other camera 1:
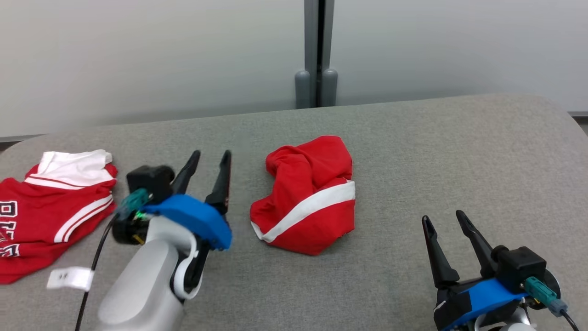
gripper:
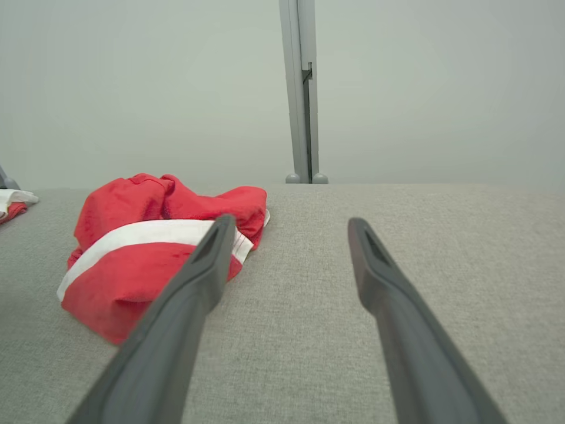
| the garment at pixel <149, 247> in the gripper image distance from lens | 205 millimetres |
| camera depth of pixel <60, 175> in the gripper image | 889 millimetres |
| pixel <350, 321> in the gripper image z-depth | 215 millimetres |
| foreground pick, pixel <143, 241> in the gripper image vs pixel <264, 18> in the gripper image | pixel <143, 241> in the gripper image |
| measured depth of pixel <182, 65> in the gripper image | 633 millimetres |
